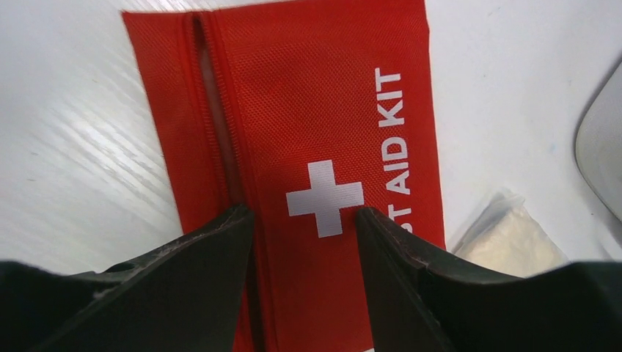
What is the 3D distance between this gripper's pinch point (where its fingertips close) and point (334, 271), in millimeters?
31

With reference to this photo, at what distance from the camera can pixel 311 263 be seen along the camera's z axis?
0.480ft

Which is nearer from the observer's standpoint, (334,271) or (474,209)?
(334,271)

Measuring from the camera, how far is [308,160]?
13.9 cm

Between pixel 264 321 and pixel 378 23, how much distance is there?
145 mm

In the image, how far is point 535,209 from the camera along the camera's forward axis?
21.4 centimetres

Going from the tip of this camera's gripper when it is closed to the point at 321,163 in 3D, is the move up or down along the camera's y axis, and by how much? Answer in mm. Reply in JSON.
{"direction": "up", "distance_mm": 23}

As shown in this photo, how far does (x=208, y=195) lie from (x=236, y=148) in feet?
0.083

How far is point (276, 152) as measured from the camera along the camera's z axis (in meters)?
0.135

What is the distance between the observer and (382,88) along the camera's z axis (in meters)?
0.143

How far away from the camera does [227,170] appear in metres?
0.138

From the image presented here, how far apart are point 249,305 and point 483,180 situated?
0.517 feet

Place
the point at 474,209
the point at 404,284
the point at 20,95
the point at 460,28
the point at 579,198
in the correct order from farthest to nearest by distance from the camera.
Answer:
the point at 579,198
the point at 474,209
the point at 460,28
the point at 20,95
the point at 404,284

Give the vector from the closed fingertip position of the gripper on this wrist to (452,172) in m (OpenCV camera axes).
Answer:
(0.089, -0.019, 0.041)

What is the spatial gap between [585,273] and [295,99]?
0.114 m

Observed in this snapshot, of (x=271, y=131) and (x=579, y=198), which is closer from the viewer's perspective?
(x=271, y=131)

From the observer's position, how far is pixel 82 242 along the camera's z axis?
0.464 feet

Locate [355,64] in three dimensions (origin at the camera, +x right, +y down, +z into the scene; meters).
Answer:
(0.020, -0.048, 0.138)

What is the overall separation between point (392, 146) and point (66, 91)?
0.468ft

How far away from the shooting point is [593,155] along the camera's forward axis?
0.668ft

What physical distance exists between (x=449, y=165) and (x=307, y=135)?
0.099 metres

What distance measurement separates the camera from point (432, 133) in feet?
0.516

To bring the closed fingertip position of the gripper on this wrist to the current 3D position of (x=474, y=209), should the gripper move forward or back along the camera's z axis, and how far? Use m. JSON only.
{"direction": "forward", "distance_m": 0.050}

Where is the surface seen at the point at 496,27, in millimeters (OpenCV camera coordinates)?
(109, -85, 182)

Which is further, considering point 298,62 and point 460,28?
point 460,28

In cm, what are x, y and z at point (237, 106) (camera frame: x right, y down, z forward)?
(-2.9, -2.8, 12.9)

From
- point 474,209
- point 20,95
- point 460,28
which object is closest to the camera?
point 20,95
